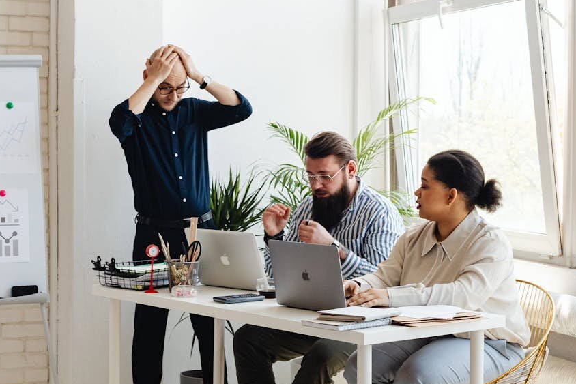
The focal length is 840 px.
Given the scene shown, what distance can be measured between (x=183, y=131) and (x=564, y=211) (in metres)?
1.80

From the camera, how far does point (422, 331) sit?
2.63m

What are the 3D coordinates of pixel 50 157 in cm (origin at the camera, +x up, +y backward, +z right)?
(18, -446, -127)

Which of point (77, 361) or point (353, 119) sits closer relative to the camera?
point (77, 361)

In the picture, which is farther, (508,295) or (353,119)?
(353,119)

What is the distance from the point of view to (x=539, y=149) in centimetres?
400

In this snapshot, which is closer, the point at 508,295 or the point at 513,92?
the point at 508,295

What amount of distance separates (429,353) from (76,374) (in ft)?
6.53

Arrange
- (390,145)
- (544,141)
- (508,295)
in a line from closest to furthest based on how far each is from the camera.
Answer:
(508,295)
(544,141)
(390,145)

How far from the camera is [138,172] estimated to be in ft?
12.8

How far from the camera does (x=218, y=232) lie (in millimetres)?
3215

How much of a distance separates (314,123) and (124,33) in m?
1.28

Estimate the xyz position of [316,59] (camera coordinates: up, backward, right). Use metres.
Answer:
(0.77, -4.91, 0.17)

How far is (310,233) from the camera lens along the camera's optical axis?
10.7 feet

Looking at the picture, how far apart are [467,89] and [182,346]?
207 centimetres

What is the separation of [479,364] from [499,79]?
1.88m

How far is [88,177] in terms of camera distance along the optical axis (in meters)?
4.18

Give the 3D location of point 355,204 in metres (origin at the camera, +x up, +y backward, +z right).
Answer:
(-0.05, -3.49, 0.28)

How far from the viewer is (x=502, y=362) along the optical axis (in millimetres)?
3062

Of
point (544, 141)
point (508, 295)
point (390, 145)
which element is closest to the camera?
point (508, 295)

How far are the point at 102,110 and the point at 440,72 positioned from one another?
185cm

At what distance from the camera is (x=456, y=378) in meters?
2.91

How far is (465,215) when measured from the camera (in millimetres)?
3142
